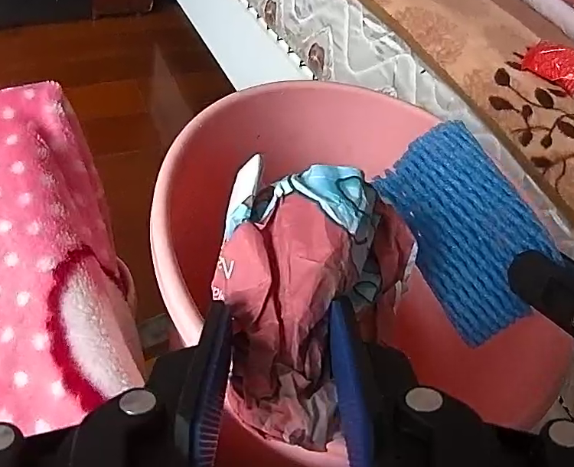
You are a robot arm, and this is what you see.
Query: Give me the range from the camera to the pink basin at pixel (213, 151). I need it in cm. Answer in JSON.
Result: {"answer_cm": 23.5}
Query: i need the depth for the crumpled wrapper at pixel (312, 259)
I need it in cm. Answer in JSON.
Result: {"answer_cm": 12.1}
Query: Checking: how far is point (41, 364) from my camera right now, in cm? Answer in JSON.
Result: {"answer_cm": 16.1}
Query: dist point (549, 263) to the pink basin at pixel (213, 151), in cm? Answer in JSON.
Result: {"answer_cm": 16.5}
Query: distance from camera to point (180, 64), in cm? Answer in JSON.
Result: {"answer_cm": 111.7}
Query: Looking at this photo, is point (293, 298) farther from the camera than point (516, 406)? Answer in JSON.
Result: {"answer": false}
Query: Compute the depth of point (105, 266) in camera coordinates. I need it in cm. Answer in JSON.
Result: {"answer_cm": 21.6}
